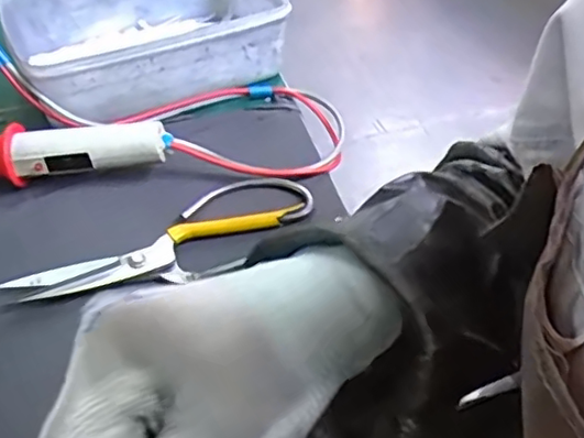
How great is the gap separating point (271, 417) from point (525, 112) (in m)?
0.166

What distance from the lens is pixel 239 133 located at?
0.523m

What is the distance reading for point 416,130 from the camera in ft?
5.494

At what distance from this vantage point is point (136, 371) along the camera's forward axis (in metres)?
0.187

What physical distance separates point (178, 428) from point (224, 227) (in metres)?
0.257

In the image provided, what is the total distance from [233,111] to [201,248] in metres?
0.159

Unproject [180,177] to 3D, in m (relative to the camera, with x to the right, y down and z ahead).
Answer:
(-0.080, -0.030, 0.478)

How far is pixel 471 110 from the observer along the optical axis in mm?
1736

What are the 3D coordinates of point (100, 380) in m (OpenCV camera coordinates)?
(-0.053, 0.044, 0.186)

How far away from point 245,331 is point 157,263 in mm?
231

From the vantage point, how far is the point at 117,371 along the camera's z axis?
0.186m

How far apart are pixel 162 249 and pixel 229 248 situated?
43mm

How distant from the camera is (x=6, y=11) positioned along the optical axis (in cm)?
56.3

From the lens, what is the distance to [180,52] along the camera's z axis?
0.514m

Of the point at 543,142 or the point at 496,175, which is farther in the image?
the point at 496,175

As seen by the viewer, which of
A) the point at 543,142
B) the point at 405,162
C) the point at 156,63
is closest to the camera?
the point at 543,142

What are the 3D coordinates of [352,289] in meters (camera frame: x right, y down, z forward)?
(0.020, 0.024, 0.227)

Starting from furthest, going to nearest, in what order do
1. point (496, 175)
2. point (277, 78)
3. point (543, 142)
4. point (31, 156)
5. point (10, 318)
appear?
point (277, 78) → point (31, 156) → point (10, 318) → point (496, 175) → point (543, 142)

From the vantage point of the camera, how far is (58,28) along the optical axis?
0.598 m

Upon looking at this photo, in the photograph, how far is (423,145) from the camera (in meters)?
1.693

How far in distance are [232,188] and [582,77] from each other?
28.3 cm

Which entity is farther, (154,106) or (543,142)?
(154,106)

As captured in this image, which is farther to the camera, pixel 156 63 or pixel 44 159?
pixel 156 63
